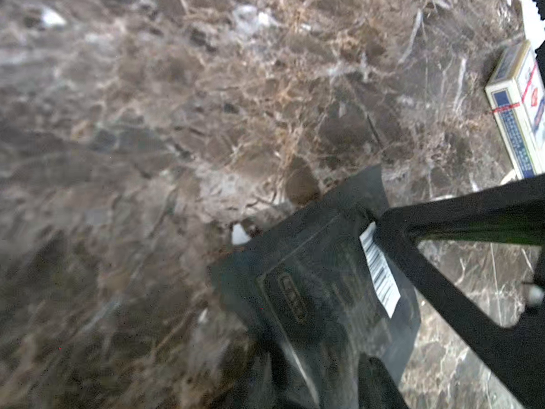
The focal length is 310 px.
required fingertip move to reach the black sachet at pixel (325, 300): Right 4 millimeters / up 10 millimeters / forward 18 millimeters
